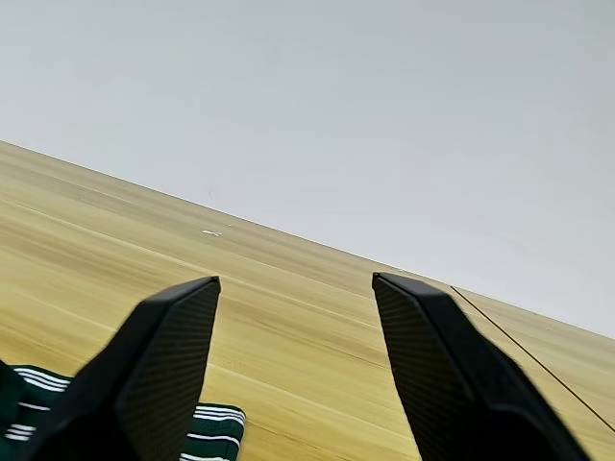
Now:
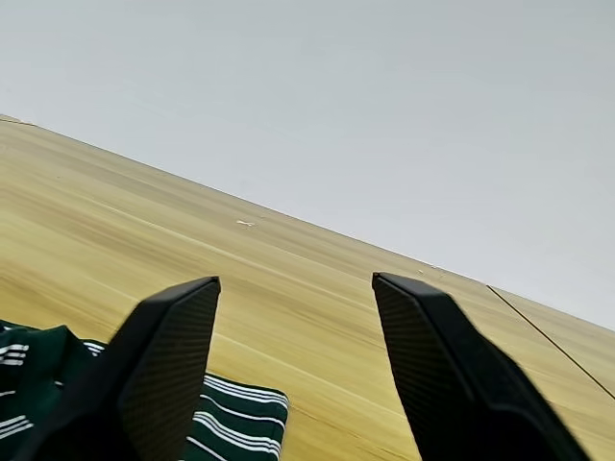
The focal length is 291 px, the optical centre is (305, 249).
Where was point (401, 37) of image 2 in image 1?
[358, 49]
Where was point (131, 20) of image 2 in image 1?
[85, 26]
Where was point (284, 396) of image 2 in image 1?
[241, 411]
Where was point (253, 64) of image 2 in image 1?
[214, 72]
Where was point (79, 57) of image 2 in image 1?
[31, 64]
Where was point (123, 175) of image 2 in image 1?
[78, 185]
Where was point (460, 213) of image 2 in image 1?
[422, 217]
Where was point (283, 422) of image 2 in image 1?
[239, 439]
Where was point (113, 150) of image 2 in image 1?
[69, 159]
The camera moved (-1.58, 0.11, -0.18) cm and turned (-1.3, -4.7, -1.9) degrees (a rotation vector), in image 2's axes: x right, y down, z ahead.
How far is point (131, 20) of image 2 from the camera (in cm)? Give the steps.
Match in image 1: (85, 26)
Lens distortion: small
Corrected for the turn = (85, 26) rotated by (1.3, 4.7, 1.9) degrees = (124, 22)
Shift in x = 124 − 131 = -7 px, too small to triangulate
Depth ≈ 57.2 cm
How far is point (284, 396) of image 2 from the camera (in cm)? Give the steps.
Match in image 1: (241, 411)
Lens distortion: small
Corrected for the turn = (241, 411) rotated by (1.3, 4.7, 1.9) degrees = (261, 398)
Shift in x = 261 − 284 = -23 px
Pixels from centre = 261 − 305 = -44 px
Depth = (focal length × move right − pixels from centre × move ahead) / shift = (291 × (-1.58) − (-44) × (-0.18)) / (-23) = (-459.78 − 7.92) / (-23) = -467.7 / (-23) = 20.3 cm
